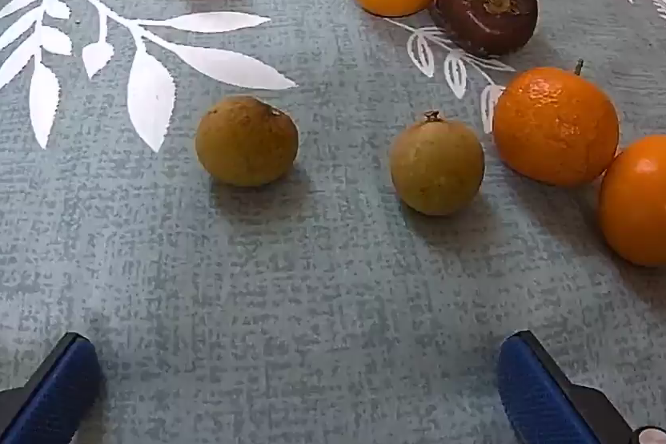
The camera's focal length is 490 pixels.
I need the width of the small yellow-brown fruit at pixel (248, 143). Answer in centimeters. Round it.
=> about 3 cm
